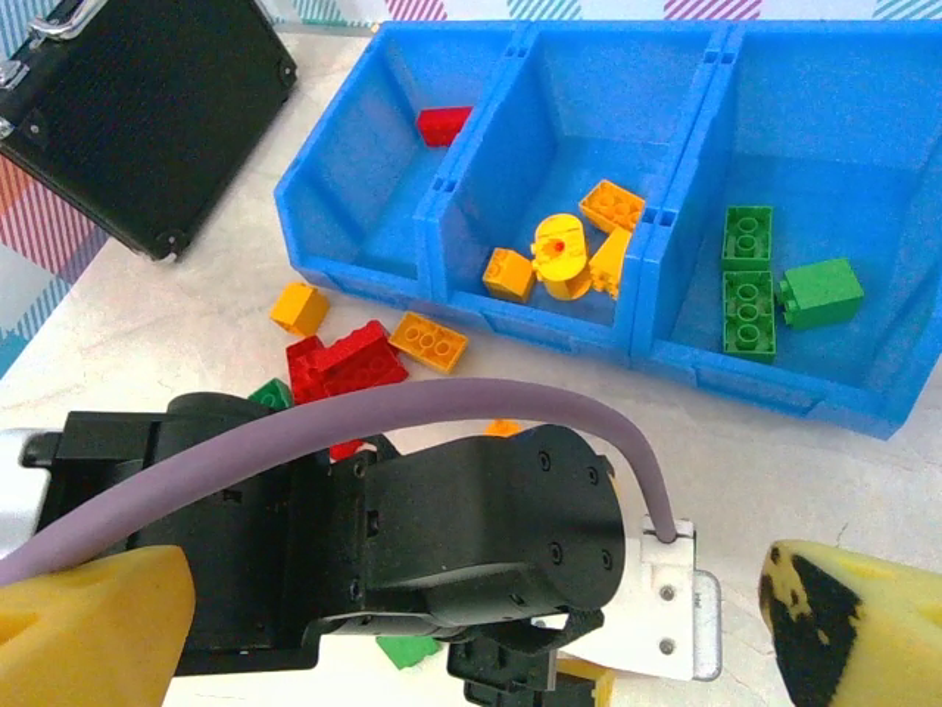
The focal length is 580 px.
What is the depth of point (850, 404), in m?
0.32
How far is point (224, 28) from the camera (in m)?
0.61
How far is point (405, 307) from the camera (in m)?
0.49
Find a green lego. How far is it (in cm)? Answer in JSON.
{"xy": [822, 293], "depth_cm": 37.5}
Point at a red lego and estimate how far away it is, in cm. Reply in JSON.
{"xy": [439, 125], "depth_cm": 56.6}
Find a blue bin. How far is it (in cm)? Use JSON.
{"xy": [819, 125], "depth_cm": 42.5}
